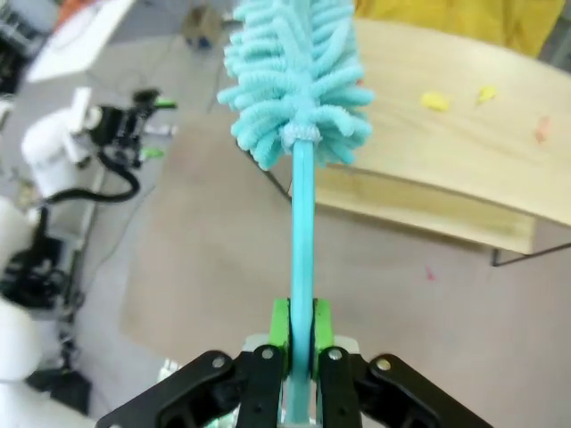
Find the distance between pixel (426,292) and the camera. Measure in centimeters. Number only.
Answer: 54.5
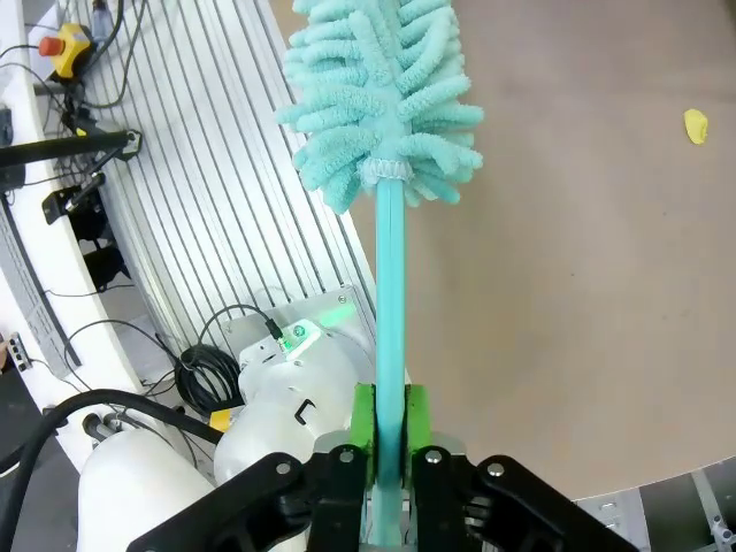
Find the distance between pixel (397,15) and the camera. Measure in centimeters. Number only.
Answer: 13.0
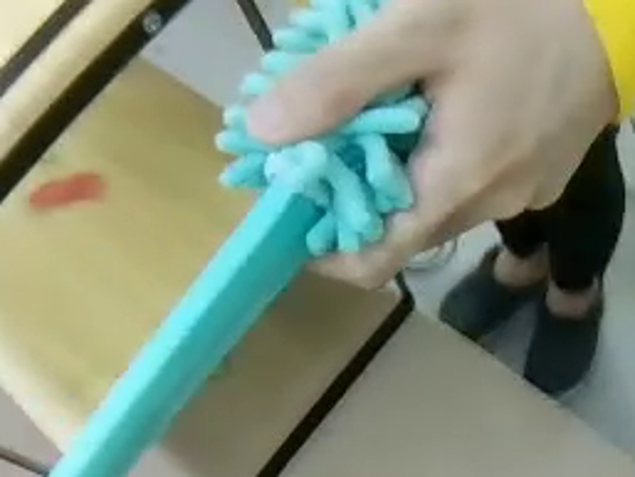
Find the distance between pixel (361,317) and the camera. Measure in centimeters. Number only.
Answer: 60.7
